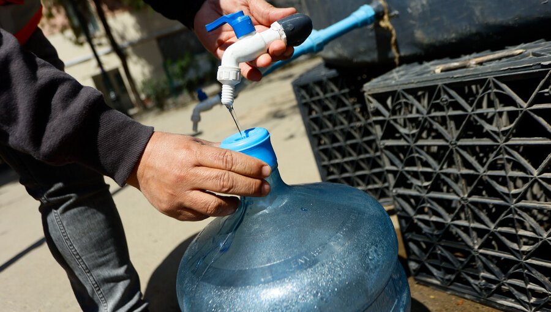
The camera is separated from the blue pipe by 90.2 centimetres.
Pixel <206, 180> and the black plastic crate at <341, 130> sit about 61.0 centimetres from each other.
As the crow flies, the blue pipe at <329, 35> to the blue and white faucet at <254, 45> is 27.0 centimetres.
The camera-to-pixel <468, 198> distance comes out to 81.0 centimetres.
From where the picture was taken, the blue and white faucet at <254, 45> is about 66.0 centimetres away.
